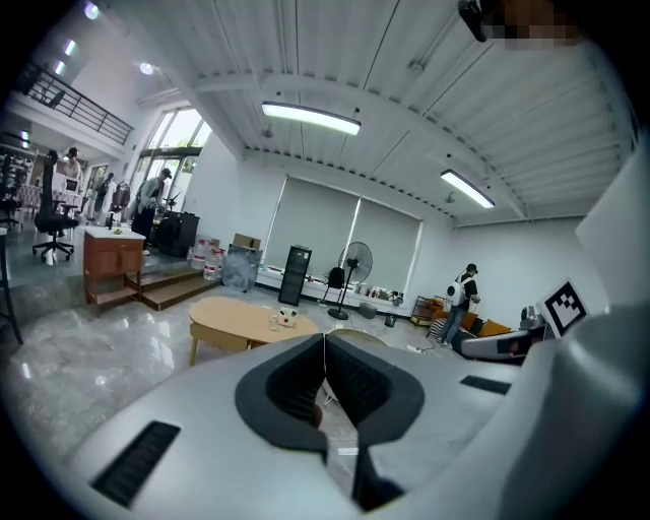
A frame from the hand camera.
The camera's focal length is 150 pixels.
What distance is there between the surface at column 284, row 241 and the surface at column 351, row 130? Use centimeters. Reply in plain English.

The real-world distance between the surface at column 284, row 241 and the surface at column 351, row 130 is approximately 253.0 centimeters.

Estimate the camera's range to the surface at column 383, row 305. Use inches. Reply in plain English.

The surface at column 383, row 305 has a depth from the camera of 138.7 inches.

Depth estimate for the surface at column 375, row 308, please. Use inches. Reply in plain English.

Measured from the camera, the surface at column 375, row 308 is 126.4 inches away.

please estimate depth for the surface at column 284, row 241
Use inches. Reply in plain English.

Seen from the camera, the surface at column 284, row 241 lies at a depth of 134.3 inches.

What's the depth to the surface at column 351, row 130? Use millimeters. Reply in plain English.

The range from the camera to the surface at column 351, row 130 is 1508 millimeters.

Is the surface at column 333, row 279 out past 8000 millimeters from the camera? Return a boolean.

False

